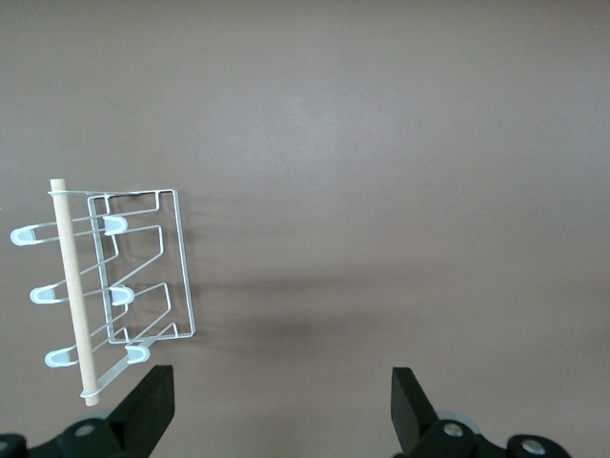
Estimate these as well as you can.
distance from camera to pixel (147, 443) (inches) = 4.9
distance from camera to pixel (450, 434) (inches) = 4.0
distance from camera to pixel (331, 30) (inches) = 20.4
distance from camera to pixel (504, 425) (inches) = 23.1
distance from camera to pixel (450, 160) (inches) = 21.2
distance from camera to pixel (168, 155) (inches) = 21.2
